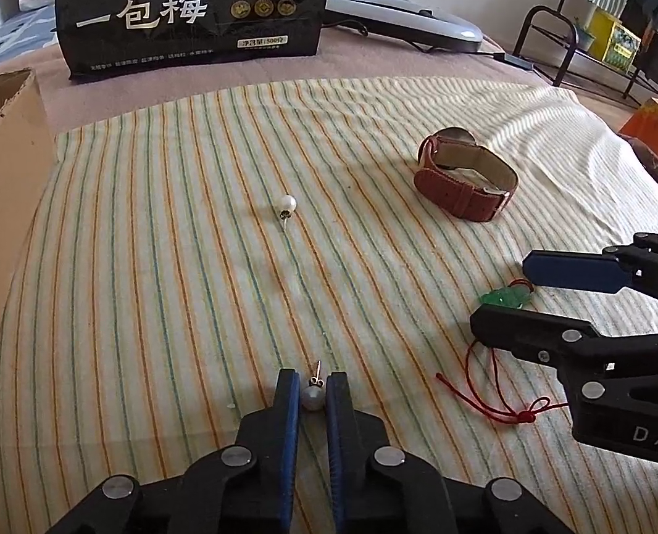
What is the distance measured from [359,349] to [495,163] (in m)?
0.15

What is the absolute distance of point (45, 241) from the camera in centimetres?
14.3

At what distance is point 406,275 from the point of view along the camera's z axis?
0.16 metres

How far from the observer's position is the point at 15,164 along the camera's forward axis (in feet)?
0.40

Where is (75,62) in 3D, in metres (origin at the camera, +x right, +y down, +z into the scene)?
(-0.212, -0.179, 0.236)

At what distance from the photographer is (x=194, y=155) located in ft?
0.63

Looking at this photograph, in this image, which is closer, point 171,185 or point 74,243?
point 74,243

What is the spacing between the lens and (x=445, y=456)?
114 millimetres

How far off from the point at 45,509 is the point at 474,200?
22.4cm

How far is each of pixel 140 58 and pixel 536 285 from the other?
1.089 feet

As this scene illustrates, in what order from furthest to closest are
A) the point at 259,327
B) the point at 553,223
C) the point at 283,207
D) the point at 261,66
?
1. the point at 261,66
2. the point at 553,223
3. the point at 283,207
4. the point at 259,327

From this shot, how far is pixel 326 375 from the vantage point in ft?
0.42

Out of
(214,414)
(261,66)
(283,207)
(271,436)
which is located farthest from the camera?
(261,66)

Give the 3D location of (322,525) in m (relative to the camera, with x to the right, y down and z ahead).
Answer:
(-0.001, 0.077, 0.095)

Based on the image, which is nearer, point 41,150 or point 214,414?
point 214,414

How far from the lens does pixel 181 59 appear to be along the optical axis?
0.900ft

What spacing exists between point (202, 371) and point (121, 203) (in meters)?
0.10

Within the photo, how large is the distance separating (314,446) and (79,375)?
0.09 meters

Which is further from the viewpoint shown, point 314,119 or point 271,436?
point 314,119

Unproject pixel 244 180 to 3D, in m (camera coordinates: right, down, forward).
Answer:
(-0.042, -0.044, 0.184)

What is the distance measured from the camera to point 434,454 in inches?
4.49

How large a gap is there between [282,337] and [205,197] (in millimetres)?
83

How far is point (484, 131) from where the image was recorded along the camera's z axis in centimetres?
25.7
